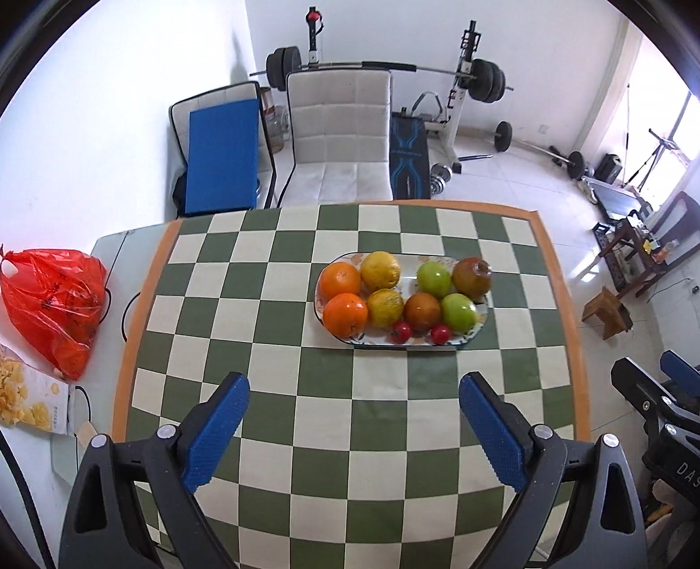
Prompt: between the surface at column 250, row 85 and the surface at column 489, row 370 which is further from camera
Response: surface at column 250, row 85

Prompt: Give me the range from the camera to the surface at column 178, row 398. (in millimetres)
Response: 354

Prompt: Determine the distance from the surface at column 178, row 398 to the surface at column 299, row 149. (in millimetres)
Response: 1016

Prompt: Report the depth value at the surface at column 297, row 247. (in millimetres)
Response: 493

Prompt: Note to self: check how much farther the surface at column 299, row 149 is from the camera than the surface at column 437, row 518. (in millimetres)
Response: 770

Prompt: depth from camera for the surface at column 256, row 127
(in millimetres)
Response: 848

